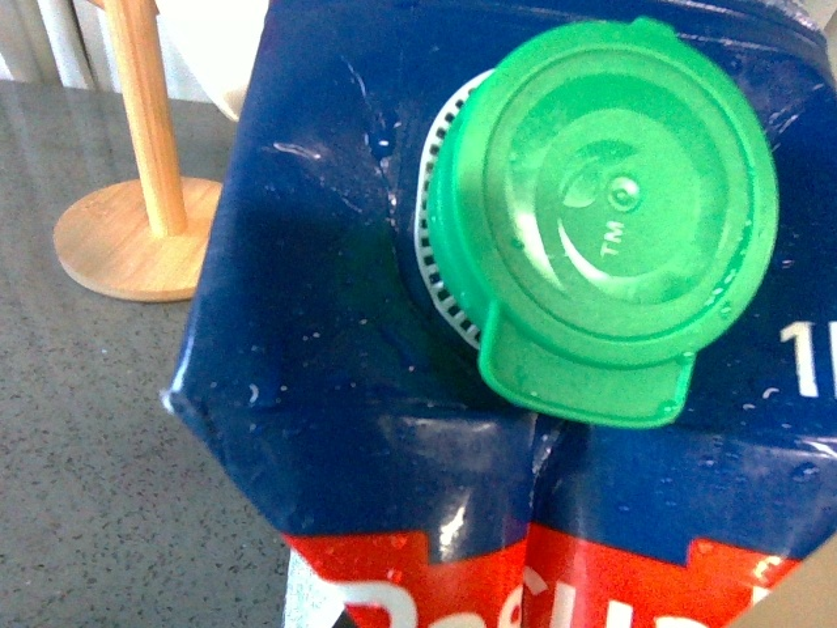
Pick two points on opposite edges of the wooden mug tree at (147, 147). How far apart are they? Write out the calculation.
True size ≈ 13.0 cm
Edge pixels: (122, 298), (162, 60)
Size in pixels = √((162 - 122)² + (298 - 60)²) = 241 px
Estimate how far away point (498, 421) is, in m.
0.06
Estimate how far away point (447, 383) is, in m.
0.06
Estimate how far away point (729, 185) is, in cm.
5.6
